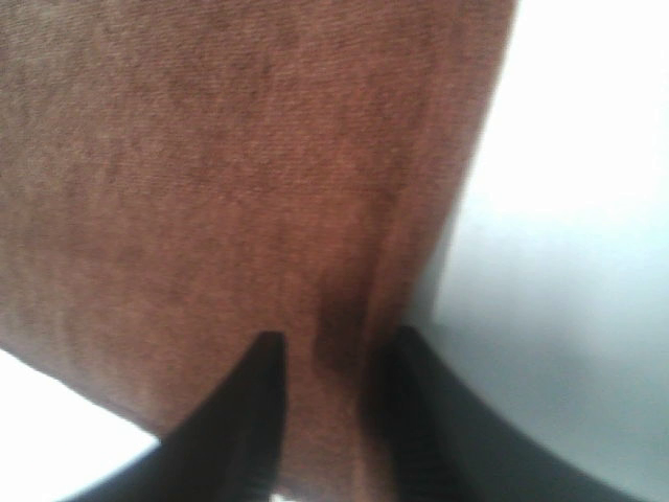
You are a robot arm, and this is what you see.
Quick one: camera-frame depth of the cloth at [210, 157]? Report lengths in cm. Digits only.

14.9

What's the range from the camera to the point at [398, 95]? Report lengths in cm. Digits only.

11.4

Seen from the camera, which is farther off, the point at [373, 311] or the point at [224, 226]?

point at [224, 226]

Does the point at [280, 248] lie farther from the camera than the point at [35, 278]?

nope

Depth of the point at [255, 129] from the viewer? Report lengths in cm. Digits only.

13.8

